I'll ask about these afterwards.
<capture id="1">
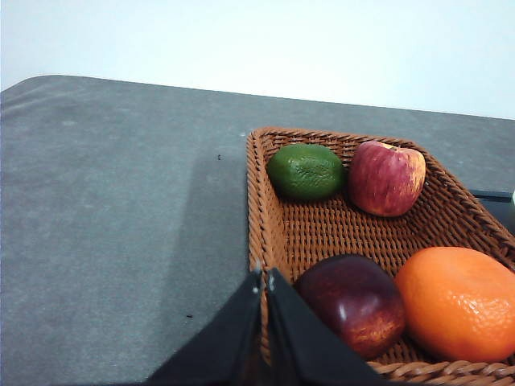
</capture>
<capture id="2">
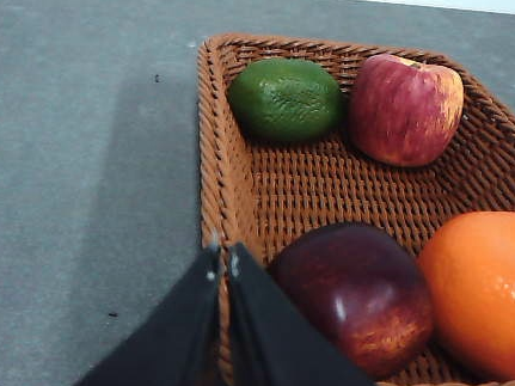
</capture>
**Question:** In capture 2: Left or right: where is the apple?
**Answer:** Right.

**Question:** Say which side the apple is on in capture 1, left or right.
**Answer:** Right.

